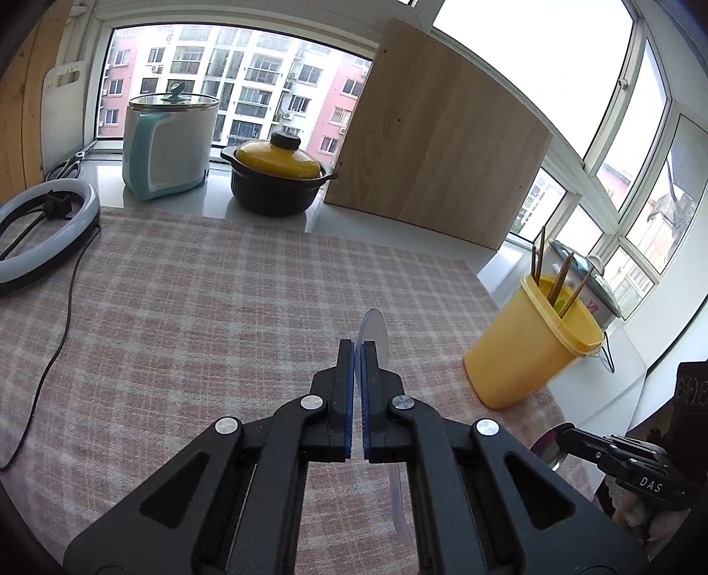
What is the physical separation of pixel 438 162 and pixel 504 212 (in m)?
0.28

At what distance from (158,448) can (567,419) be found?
534 millimetres

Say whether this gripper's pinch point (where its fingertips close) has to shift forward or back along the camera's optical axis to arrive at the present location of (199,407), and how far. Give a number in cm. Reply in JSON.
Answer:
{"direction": "forward", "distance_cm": 4.2}

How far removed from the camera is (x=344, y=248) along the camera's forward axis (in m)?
0.42

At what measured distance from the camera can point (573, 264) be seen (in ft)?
1.41

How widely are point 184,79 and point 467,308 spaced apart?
2.327ft

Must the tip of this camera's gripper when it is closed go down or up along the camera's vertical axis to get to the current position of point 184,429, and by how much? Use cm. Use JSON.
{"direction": "down", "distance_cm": 7.8}

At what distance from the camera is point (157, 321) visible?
207mm

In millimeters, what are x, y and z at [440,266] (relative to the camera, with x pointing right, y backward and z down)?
(161, -493, -27)

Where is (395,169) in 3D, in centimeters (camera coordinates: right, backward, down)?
(8.3, -51.3, -22.3)

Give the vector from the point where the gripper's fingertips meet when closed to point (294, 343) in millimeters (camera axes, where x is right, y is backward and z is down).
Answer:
(-59, -126, 27)

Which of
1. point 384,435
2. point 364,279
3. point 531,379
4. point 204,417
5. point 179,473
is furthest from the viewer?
point 364,279

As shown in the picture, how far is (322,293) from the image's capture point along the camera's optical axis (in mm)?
326

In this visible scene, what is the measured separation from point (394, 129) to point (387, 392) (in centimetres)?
49.8

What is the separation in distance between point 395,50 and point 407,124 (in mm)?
152

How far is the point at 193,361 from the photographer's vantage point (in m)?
0.20

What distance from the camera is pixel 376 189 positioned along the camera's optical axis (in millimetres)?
532

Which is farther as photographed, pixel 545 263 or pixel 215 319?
pixel 545 263

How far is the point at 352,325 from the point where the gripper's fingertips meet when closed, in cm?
17.3

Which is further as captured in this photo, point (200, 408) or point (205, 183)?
point (205, 183)

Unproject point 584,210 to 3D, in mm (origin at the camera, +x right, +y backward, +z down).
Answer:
(1092, -922, -333)

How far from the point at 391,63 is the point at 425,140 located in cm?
17.5

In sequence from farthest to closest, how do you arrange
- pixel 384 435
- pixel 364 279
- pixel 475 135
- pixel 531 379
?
pixel 475 135, pixel 364 279, pixel 531 379, pixel 384 435

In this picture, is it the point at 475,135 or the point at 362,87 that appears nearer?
the point at 362,87

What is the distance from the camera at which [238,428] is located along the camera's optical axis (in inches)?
2.47

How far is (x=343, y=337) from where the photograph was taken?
0.942ft

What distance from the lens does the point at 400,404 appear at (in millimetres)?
77
